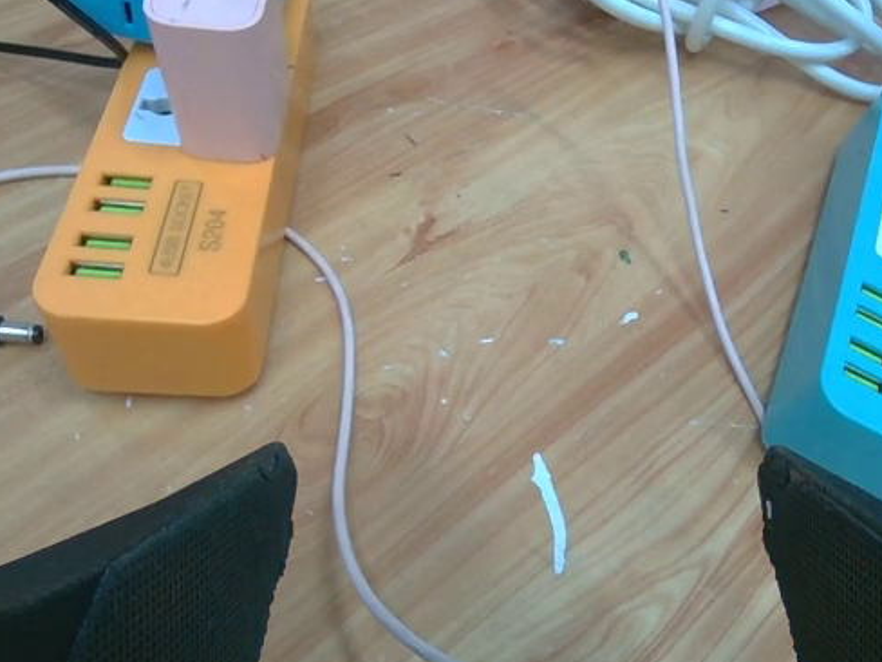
Input: If the right half of the photo were blacked out, could you still see the orange power strip near x=161, y=264?
Output: yes
Input: If a gradient fades the image to black at its top edge, which of the orange power strip near x=161, y=264 or the pink plug near x=214, y=22 would be dimmed more?
Output: the pink plug
Input: If an object at the centre and the orange power strip near x=161, y=264 were listed from left to right, would the orange power strip near x=161, y=264 be listed after or before the centre object?
Output: before
